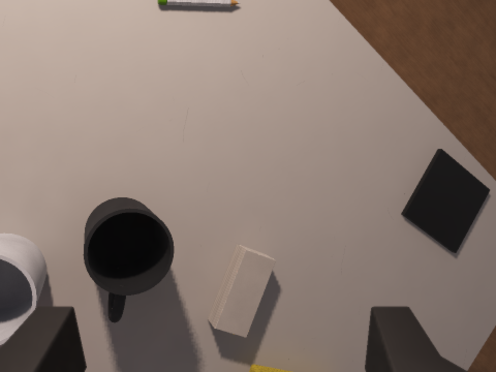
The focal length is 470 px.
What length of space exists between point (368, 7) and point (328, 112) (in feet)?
3.510

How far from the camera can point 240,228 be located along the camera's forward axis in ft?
1.740

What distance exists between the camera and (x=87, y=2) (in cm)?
46.5

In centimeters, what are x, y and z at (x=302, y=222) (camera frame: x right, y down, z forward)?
(6.4, 4.3, 55.5)

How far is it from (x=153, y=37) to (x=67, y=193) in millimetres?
181

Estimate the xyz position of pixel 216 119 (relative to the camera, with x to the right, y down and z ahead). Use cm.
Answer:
(-3.4, -7.3, 51.4)

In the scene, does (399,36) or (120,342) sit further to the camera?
(399,36)

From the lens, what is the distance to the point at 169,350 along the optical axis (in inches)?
20.23

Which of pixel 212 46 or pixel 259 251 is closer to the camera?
pixel 212 46

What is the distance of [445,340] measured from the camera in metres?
0.635

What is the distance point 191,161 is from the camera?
20.00 inches

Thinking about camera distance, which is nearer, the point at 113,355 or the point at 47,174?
the point at 47,174

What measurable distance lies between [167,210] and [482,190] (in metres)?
0.421

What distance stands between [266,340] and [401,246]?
8.29 inches

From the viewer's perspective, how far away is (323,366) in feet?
1.891

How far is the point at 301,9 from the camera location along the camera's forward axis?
21.14 inches

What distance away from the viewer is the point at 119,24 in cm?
47.5
